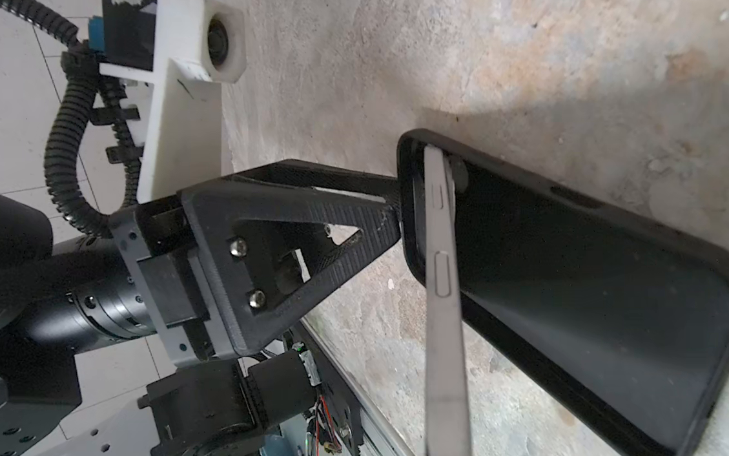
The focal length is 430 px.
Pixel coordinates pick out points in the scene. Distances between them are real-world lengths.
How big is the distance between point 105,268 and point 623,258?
0.23m

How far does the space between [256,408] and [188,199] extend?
0.32 metres

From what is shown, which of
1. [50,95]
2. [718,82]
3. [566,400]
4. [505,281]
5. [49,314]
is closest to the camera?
[718,82]

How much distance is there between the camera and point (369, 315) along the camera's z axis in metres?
0.33

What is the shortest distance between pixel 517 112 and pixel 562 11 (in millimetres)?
34

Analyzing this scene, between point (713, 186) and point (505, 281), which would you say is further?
point (505, 281)

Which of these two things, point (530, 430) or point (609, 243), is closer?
point (609, 243)

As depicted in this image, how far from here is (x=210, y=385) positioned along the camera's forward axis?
16.94 inches

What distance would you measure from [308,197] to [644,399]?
14.1 cm

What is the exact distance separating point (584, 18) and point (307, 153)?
262 mm

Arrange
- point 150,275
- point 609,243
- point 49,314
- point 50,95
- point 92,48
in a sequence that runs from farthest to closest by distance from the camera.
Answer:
point 50,95, point 49,314, point 92,48, point 150,275, point 609,243

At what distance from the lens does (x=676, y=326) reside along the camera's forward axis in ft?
0.35

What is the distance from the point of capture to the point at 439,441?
0.257 feet

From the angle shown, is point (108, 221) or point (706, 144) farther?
point (108, 221)

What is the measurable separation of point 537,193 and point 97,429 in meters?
0.42

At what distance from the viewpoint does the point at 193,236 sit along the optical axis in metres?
0.20

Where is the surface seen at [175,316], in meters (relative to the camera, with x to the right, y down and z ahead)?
(-0.075, 0.035, 0.193)

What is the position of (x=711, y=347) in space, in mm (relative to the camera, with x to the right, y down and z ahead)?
(90, 29, 98)

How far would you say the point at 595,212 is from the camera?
0.12 metres

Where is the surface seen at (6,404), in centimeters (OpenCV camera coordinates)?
(-17.1, 8.1, 24.1)

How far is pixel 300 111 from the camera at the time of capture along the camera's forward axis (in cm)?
35.1

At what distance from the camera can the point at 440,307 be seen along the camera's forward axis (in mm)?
101

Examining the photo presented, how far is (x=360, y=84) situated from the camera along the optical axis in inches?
9.94
